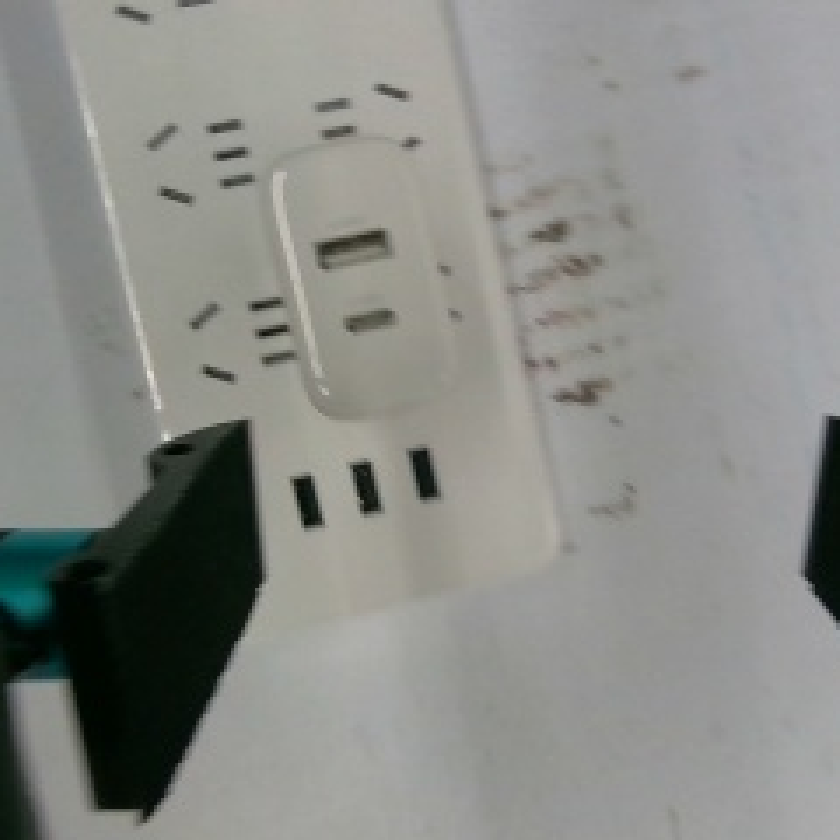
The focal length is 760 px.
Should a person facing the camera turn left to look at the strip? no
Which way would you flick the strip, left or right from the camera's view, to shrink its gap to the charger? right
